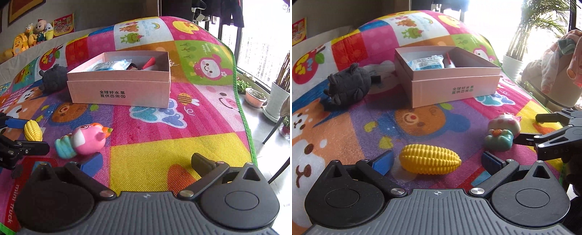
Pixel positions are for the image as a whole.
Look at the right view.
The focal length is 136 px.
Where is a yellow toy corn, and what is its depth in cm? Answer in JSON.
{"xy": [430, 161], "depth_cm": 12.1}
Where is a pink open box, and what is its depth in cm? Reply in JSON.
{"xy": [451, 87], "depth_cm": 23.9}
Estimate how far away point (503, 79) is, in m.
0.43
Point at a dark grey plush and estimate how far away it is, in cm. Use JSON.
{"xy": [346, 85], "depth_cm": 20.0}
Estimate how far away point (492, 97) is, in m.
0.29
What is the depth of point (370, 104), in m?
0.24
